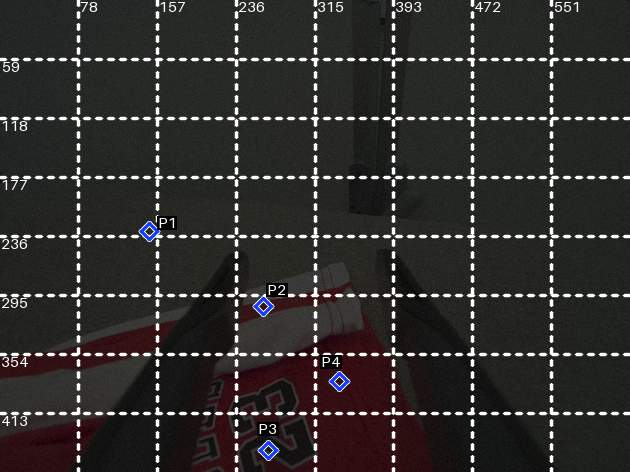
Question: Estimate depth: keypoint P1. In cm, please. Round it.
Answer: 25cm.

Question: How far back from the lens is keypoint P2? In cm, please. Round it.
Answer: 18cm.

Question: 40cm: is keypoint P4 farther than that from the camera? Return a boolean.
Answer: False

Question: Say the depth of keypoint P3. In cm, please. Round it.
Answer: 13cm.

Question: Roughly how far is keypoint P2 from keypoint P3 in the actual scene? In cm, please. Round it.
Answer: 7cm.

